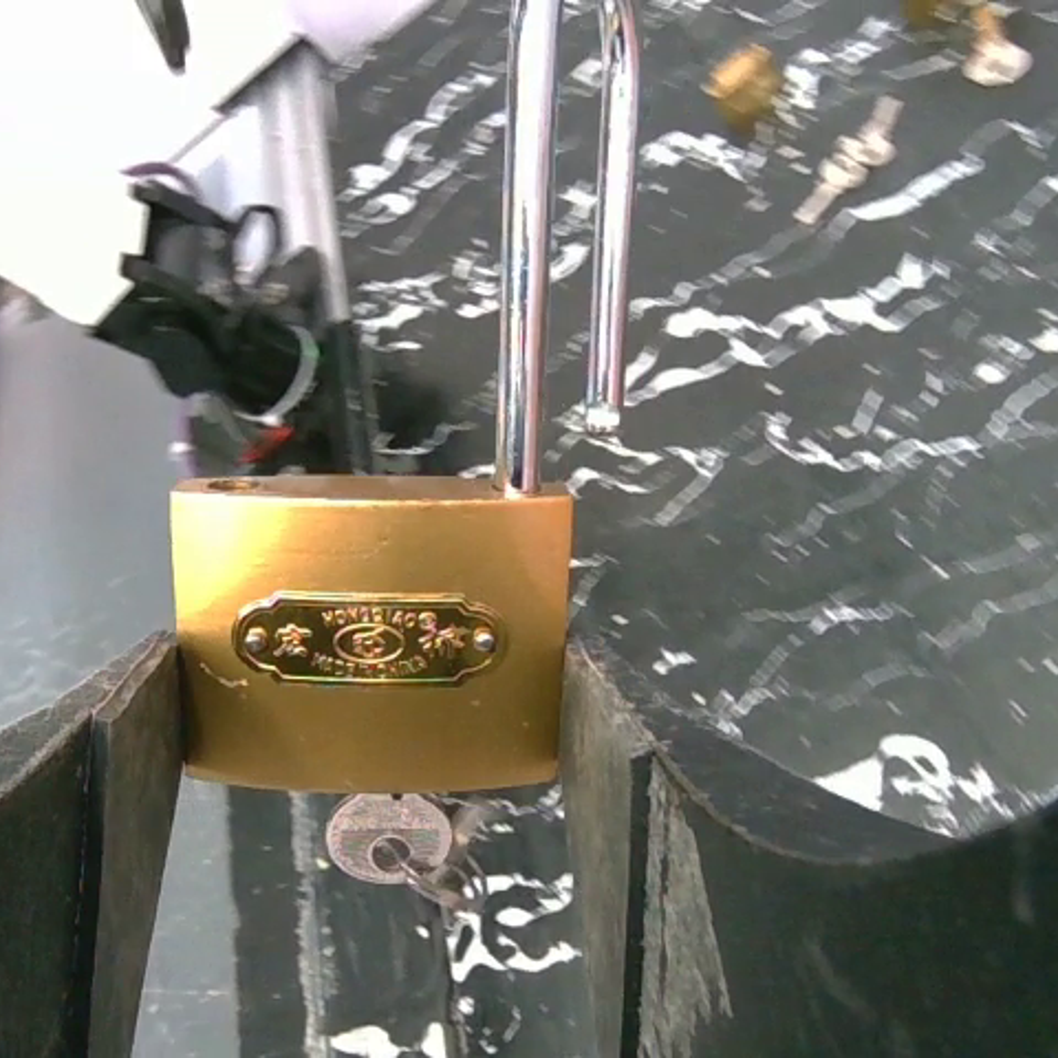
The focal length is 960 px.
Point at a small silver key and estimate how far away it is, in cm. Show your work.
Position in the image: (840, 175)
Endpoints: (796, 212), (854, 162)
Size in the image = sqrt((854 - 796)^2 + (212 - 162)^2) = 77 px
True size ≈ 3.2 cm
Depth = focal length * true size / size in the image = 960 * 3.2 / 77 = 39.9 cm
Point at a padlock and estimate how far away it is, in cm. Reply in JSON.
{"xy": [373, 600], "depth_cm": 13.5}
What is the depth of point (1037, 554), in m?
0.33
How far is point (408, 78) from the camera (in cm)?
64.1
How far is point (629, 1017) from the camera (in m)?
0.09
